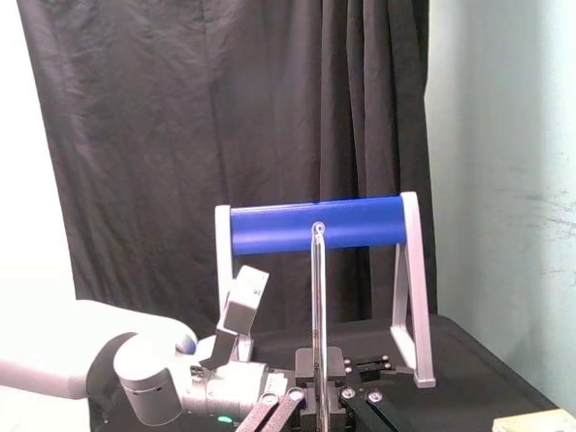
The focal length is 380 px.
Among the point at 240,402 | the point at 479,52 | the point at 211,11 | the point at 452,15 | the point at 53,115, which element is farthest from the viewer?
the point at 53,115

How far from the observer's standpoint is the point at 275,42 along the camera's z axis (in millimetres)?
1167

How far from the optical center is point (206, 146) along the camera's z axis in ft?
4.21

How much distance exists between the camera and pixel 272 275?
4.038 feet

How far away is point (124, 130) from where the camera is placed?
1.36 m

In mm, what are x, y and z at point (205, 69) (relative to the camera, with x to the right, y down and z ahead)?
(-266, -471, 1238)

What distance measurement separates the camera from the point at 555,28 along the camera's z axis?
75.6cm

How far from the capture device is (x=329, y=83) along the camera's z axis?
3.400ft

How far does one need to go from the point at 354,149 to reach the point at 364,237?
21.38 inches

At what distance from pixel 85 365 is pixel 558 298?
0.90 m

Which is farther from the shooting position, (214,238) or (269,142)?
(214,238)

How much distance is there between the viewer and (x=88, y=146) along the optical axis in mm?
1412

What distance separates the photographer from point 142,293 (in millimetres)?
1454

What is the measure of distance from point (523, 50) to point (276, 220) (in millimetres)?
722

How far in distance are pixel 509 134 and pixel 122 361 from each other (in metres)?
0.95

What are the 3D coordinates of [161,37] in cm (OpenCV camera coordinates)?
(-41.5, -58.6, 126.3)

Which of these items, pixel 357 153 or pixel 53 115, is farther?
pixel 53 115

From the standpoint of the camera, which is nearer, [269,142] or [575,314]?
[575,314]

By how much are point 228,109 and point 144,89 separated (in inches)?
12.52

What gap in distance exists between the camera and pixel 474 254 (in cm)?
112.6

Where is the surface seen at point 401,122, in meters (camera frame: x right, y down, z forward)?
(0.260, -0.212, 0.869)

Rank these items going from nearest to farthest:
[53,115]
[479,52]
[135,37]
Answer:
[479,52] < [135,37] < [53,115]

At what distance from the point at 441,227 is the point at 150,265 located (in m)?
1.06
